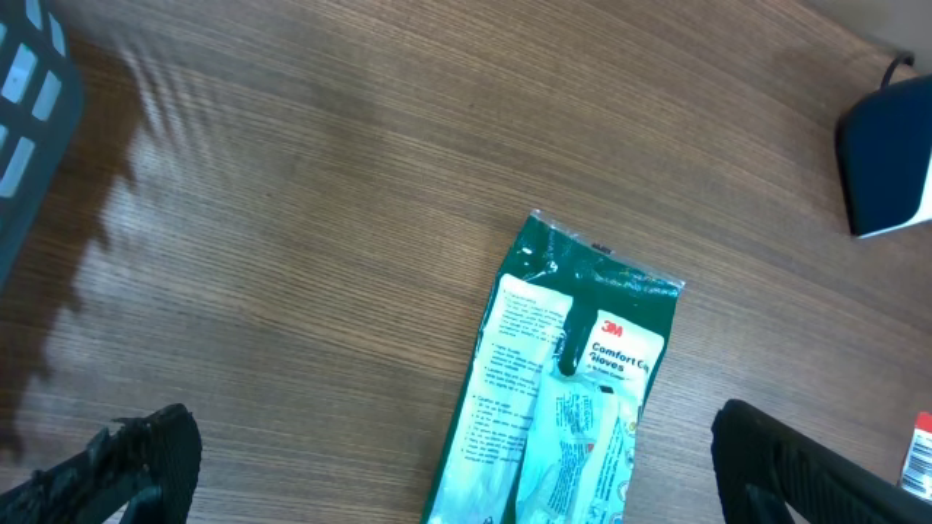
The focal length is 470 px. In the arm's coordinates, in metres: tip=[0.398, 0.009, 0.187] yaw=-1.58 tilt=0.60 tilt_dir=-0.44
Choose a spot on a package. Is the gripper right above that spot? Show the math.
Package: at (580, 307)
Going straight down, the gripper lands at: (375, 343)
Error right in the image ~ 0.133 m
Error up in the image ~ 0.023 m
Image right, in the arm's axes = (cos(yaw), sin(yaw)) = (cos(-1.58), sin(-1.58)) = (-0.009, -1.000)
Image up, in the arm's axes = (-sin(yaw), cos(yaw)) = (1.000, -0.009)
Move = error right * image right + error up * image up = 0.133 * (-0.009, -1.000) + 0.023 * (1.000, -0.009) = (0.022, -0.133) m
Target = tip + move = (0.398, 0.009) + (0.022, -0.133) = (0.420, -0.124) m
Length of the move = sqrt(0.022**2 + (-0.133)**2) = 0.135 m
Lined up (within 0.02 m)? 0.135 >= 0.02, so no
